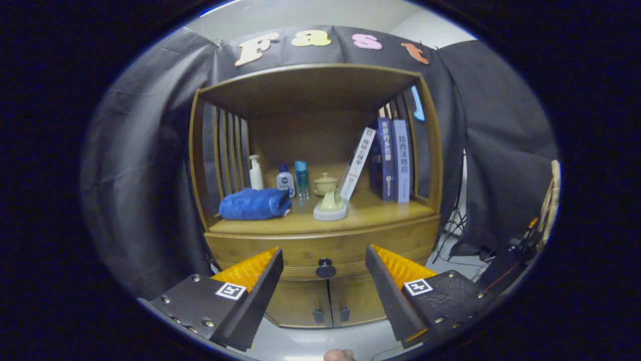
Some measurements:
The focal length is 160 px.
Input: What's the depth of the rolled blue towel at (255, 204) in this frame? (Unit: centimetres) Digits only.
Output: 34.9
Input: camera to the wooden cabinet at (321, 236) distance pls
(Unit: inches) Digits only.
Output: 11.6
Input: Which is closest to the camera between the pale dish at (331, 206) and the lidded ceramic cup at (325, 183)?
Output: pale dish
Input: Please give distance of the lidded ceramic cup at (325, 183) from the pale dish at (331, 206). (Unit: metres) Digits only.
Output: 0.200
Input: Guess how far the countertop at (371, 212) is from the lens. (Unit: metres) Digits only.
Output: 0.370
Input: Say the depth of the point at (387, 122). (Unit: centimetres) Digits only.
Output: 40.1
